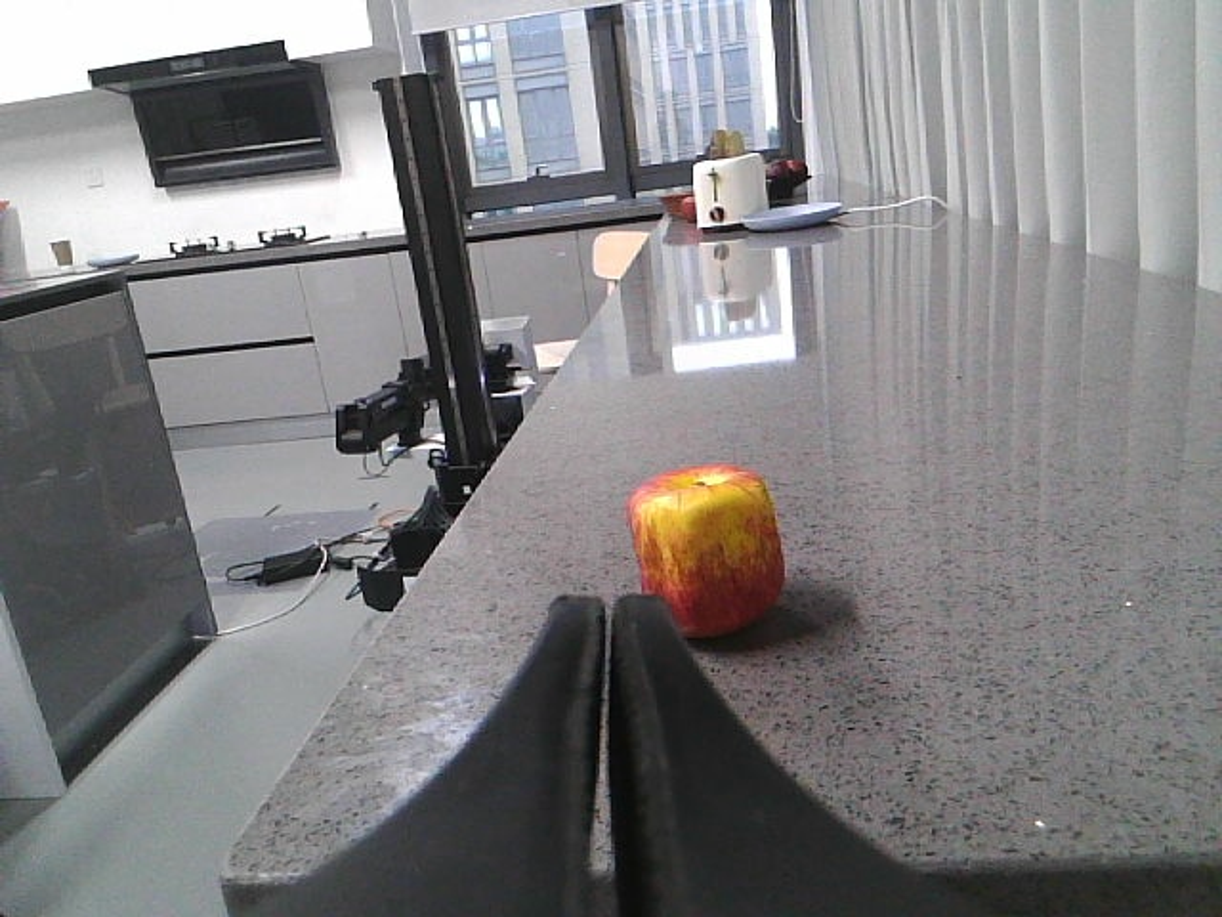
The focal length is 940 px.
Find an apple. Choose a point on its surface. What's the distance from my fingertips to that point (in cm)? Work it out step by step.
Where the fingertips would meet: at (610, 664), depth ≈ 12.0 cm
Apple: at (707, 539), depth ≈ 37.4 cm
Forward = object depth − fingertip depth = 37.4 − 12.0 = 25.4 cm
Right of the fingertips ≈ 3.9 cm
Down from the fingertips ≈ 1.4 cm
Total distance = √(forward² + right² + down²) = √(25.4² + 3.9² + 1.4²) = 25.7 cm
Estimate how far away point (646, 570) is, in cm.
39.2
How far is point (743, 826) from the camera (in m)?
0.070
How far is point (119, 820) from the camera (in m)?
1.730
